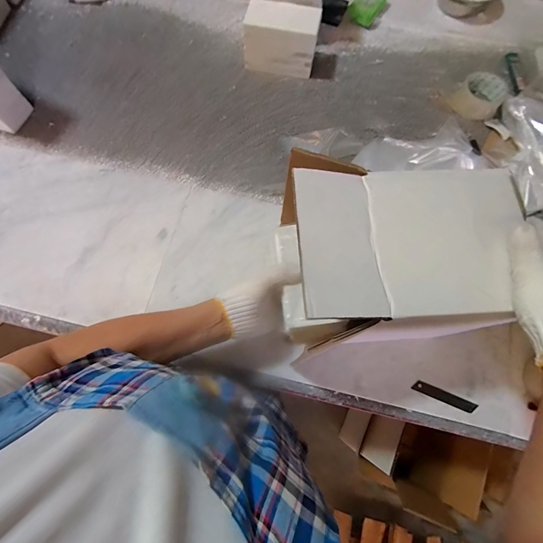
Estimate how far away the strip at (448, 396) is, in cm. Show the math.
Opposite edges: (413, 384), (475, 409)
Real size ≈ 10.5 cm
Size in pixels = √((475 − 413)² + (409 − 384)²) = 67 px
Focal length ≈ 300 px
Distance from the camera = focal length × real size ÷ size in pixels = 300 × 10.5 ÷ 67 = 47.0 cm
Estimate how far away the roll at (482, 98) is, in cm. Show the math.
Opposite edges: (497, 75), (461, 117)
Real size ≈ 12.0 cm
Size in pixels = √((497 − 461)² + (117 − 75)²) = 55 px
Distance from the camera = focal length × real size ÷ size in pixels = 300 × 12.0 ÷ 55 = 65.5 cm
